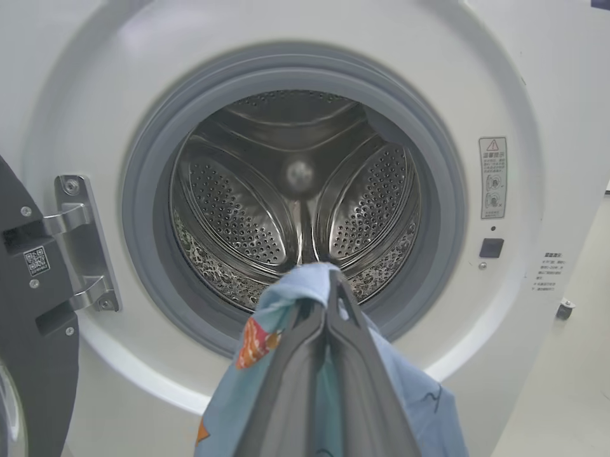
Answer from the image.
closer one (point (140, 240), point (547, 84)) - Point (547, 84).
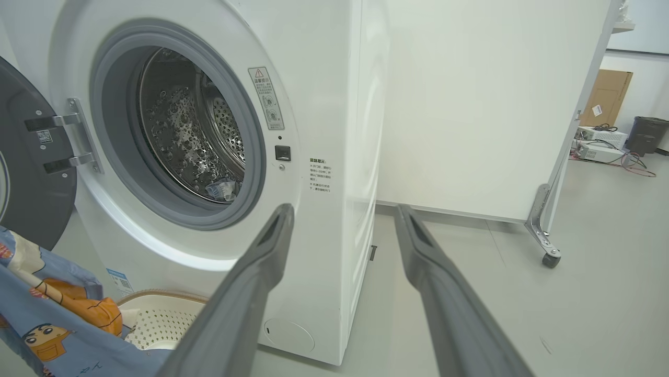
closer one (point (97, 343), point (338, 41)) - Point (338, 41).
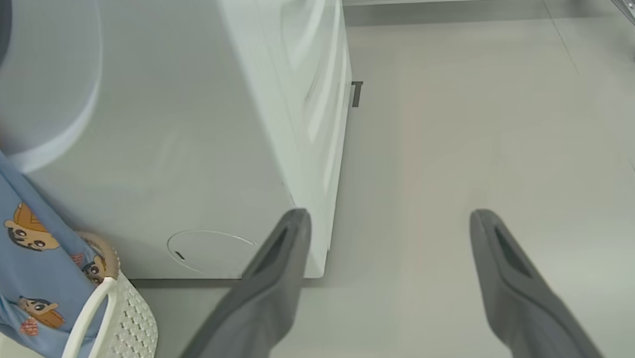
closer one (point (507, 173), the white washing machine at (191, 94)) - The white washing machine at (191, 94).
